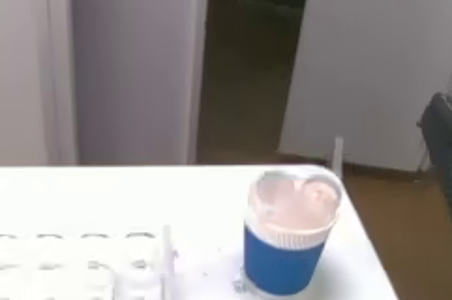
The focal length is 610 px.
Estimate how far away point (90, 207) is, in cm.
62.0
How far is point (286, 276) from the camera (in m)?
0.509
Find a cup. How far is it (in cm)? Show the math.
Location: (297, 194)
Endpoints: (262, 295), (306, 165)
Size in the image = √((306 - 262)² + (295 - 165)²) = 137 px
Actual size ≈ 11.8 cm
Distance = focal length × actual size / size in the image = 610 × 11.8 / 137 = 52.5 cm
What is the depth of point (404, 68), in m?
1.579
